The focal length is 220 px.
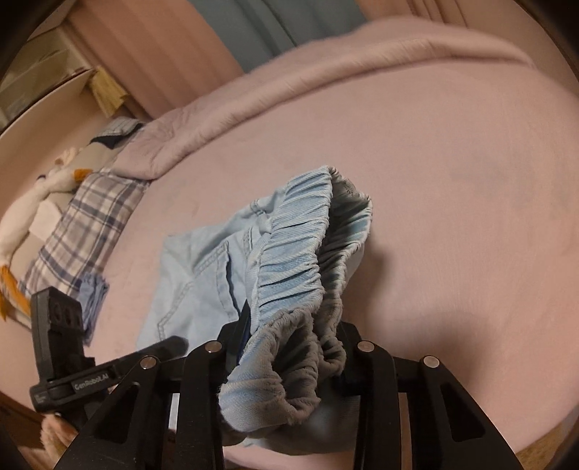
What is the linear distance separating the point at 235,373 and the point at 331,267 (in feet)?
0.22

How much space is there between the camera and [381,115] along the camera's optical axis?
29.1cm

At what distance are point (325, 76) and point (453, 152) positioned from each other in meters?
0.45

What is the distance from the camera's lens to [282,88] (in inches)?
19.84

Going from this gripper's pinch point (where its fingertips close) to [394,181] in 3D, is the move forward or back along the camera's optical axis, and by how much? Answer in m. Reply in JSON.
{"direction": "forward", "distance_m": 0.076}

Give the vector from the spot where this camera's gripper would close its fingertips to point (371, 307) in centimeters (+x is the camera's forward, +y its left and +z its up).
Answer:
(2.1, -5.8, -0.5)

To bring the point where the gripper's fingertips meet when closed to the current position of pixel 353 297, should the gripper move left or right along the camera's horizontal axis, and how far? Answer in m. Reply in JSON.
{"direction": "right", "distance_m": 0.047}

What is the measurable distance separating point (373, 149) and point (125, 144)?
135.7 centimetres

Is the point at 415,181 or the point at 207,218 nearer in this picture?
the point at 415,181

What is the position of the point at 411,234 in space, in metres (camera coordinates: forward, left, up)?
(0.164, -0.101, 0.012)

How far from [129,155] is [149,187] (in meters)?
0.21

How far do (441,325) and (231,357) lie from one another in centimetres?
12.9

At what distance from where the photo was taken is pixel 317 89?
492mm

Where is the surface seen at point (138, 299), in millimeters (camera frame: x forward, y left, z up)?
(335, 278, -93)

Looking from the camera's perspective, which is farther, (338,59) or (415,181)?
(338,59)

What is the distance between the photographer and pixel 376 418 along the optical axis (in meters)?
0.04

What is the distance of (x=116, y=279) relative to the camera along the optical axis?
0.47m

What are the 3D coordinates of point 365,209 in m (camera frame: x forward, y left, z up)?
(0.117, -0.042, 0.022)

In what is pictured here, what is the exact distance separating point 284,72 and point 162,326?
0.86 meters

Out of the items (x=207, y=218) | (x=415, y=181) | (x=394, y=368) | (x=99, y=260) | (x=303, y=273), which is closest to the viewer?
(x=394, y=368)

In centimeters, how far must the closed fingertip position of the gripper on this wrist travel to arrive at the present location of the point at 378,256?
8.7

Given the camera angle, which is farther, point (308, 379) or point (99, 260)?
point (99, 260)

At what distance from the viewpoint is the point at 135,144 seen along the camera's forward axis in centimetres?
80.7

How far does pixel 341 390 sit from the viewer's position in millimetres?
68

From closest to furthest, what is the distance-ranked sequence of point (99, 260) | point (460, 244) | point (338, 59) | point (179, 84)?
point (460, 244)
point (338, 59)
point (99, 260)
point (179, 84)

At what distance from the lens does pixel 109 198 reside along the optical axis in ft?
2.21

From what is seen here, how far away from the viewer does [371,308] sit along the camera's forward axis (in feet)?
0.49
